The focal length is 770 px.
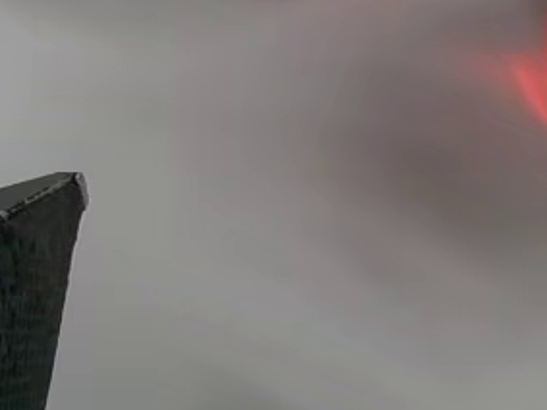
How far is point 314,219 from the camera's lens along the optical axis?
15.8 centimetres

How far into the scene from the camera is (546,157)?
7.02 inches

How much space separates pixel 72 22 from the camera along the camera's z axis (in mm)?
181

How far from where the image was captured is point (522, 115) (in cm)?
18.4

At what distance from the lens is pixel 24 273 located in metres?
0.080
